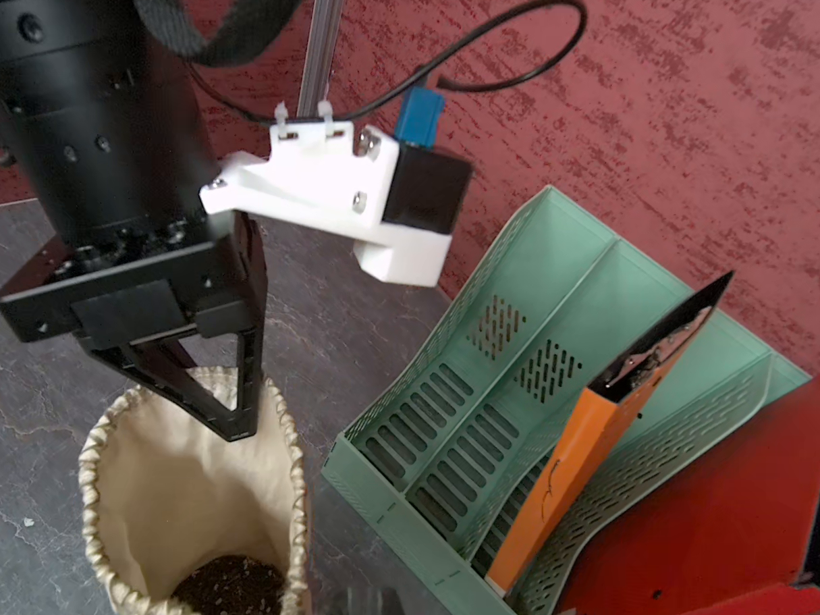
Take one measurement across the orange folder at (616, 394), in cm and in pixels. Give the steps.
Actual span ≈ 25.1 cm
Endpoints: (489, 569), (685, 300)
Apparent span = √((685 - 489)² + (569 - 300)²) = 333 px
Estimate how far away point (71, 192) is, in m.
0.131
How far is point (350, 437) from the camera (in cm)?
50.1
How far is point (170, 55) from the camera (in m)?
0.134
